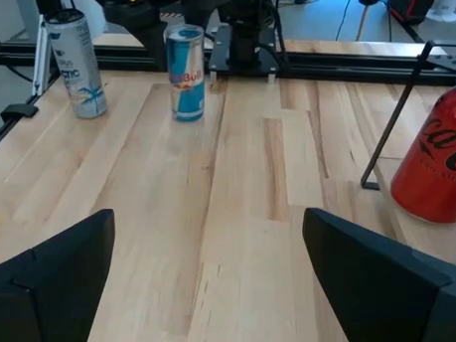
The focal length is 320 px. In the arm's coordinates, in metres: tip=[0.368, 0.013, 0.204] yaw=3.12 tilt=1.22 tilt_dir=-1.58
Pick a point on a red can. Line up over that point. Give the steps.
Red can: pixel (450, 169)
Spot straight below the gripper: below the picture
Gap right in the picture ~ 0.202 m
Gap up in the picture ~ 0.124 m
Picture right, in the arm's axes = (cos(yaw), sin(yaw)) = (cos(3.12), sin(3.12)) = (-1.000, 0.022)
Picture up, in the arm's axes = (-sin(yaw), cos(yaw)) = (-0.022, -1.000)
Move = gap right * picture right + gap up * picture up = 0.202 * (-1.000, 0.022) + 0.124 * (-0.022, -1.000) = (-0.205, -0.120) m
Goal = tip + move = (0.368, 0.013) + (-0.205, -0.120) = (0.163, -0.107) m
Distance to move = sqrt((-0.205)**2 + (-0.120)**2) = 0.238 m
Lined up already (within 0.02 m)? 0.238 >= 0.02, so no
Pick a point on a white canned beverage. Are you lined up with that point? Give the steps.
White canned beverage: pixel (67, 22)
Spot straight below the gripper: below the picture
Gap right in the picture ~ -0.170 m
Gap up in the picture ~ 0.381 m
Picture right, in the arm's axes = (cos(yaw), sin(yaw)) = (cos(3.12), sin(3.12)) = (-1.000, 0.022)
Picture up, in the arm's axes = (-sin(yaw), cos(yaw)) = (-0.022, -1.000)
Move = gap right * picture right + gap up * picture up = -0.170 * (-1.000, 0.022) + 0.381 * (-0.022, -1.000) = (0.162, -0.385) m
Goal = tip + move = (0.368, 0.013) + (0.162, -0.385) = (0.530, -0.372) m
Distance to move = sqrt(0.162**2 + (-0.385)**2) = 0.418 m
Lined up (within 0.02 m)? 0.418 >= 0.02, so no
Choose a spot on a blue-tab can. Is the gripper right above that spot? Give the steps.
Blue-tab can: pixel (183, 35)
Spot straight below the gripper: below the picture
Gap right in the picture ~ -0.014 m
Gap up in the picture ~ 0.369 m
Picture right, in the arm's axes = (cos(yaw), sin(yaw)) = (cos(3.12), sin(3.12)) = (-1.000, 0.022)
Picture up, in the arm's axes = (-sin(yaw), cos(yaw)) = (-0.022, -1.000)
Move = gap right * picture right + gap up * picture up = -0.014 * (-1.000, 0.022) + 0.369 * (-0.022, -1.000) = (0.006, -0.369) m
Goal = tip + move = (0.368, 0.013) + (0.006, -0.369) = (0.374, -0.356) m
Distance to move = sqrt(0.006**2 + (-0.369)**2) = 0.369 m
Lined up (within 0.02 m)? 0.369 >= 0.02, so no
